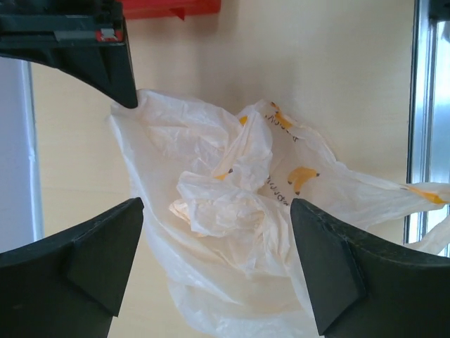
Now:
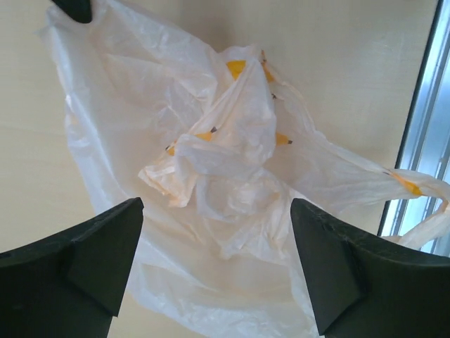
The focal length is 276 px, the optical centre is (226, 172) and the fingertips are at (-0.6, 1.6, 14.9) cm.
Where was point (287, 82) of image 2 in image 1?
[304, 124]
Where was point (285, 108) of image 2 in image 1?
[308, 146]
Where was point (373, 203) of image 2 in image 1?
[399, 217]
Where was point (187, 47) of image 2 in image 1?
[203, 112]
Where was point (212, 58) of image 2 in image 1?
[225, 117]
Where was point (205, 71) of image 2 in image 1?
[218, 127]
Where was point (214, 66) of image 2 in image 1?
[226, 122]
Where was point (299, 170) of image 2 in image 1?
[330, 199]
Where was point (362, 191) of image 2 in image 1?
[387, 209]
